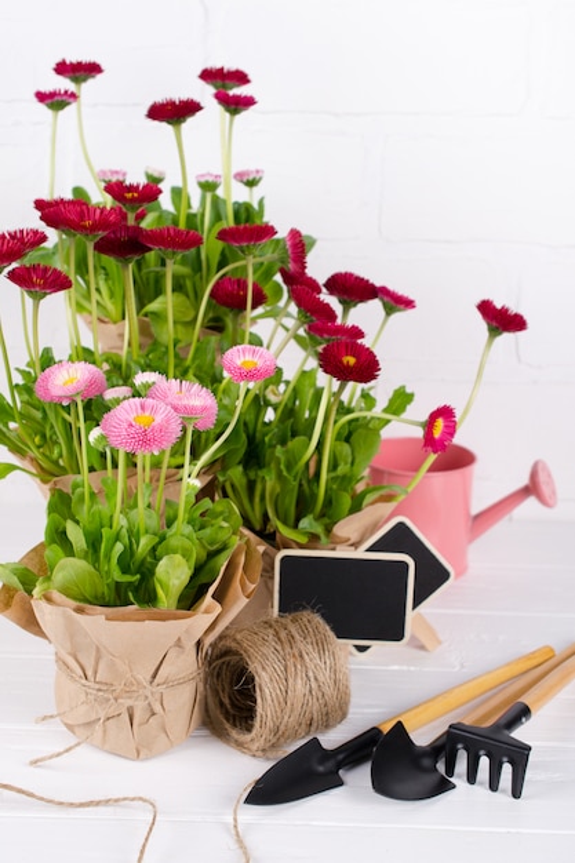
How far does the wooden chalkboard frame seen at (349, 592) extend at its longest in centimetres? Digits only. -> 8.2
Edge to edge, how wide is the brown paper pot wrapping seen at (138, 662) in centimetres? Digits only. -> 13.0
What's the depth to the ball of jute twine seen at (276, 683) in centimetres? Digits only. -> 93.6
Do you know how wide the ball of jute twine seen at (276, 683) is in centimetres? Digits only. -> 8.6
